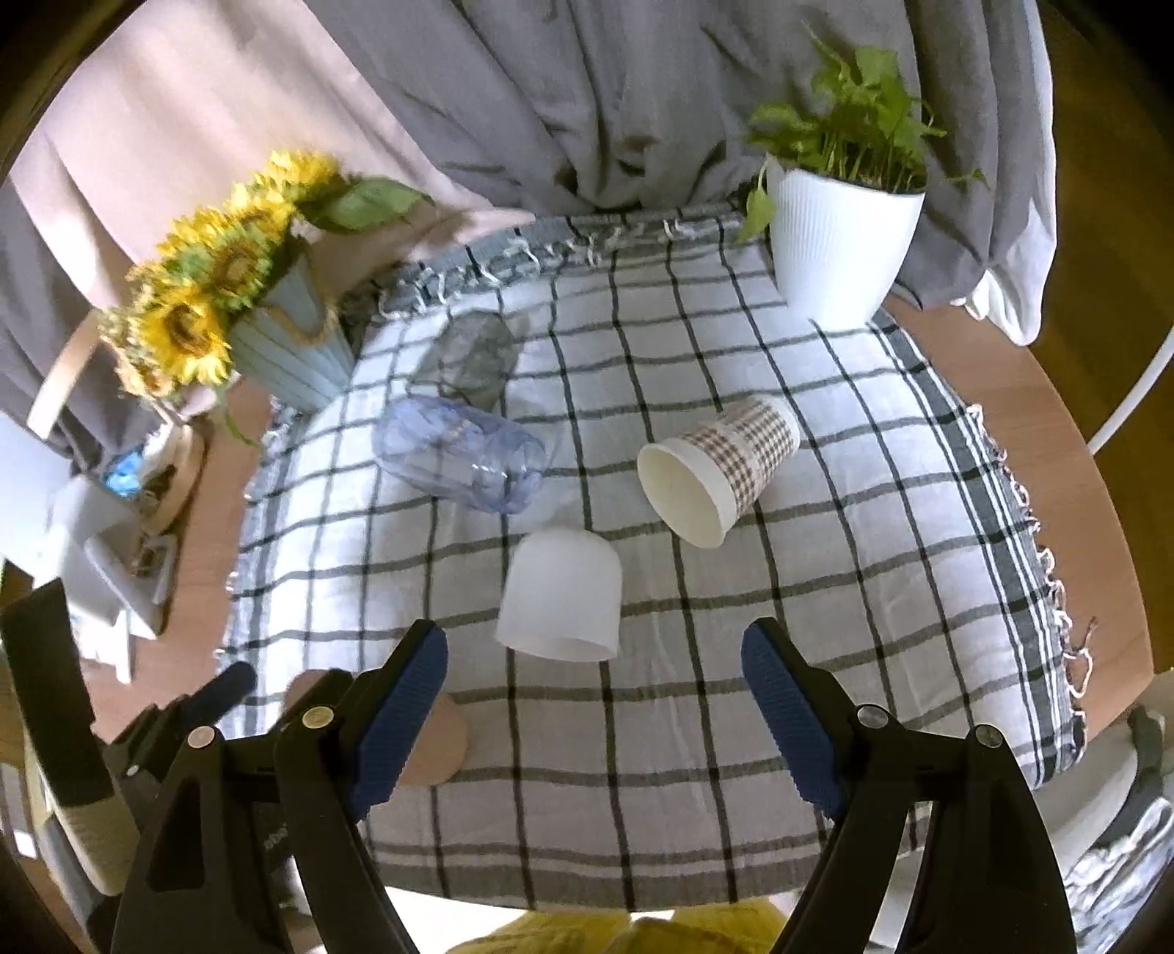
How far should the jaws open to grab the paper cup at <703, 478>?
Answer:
6 cm
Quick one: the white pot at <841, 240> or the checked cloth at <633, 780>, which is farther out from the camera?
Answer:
the white pot
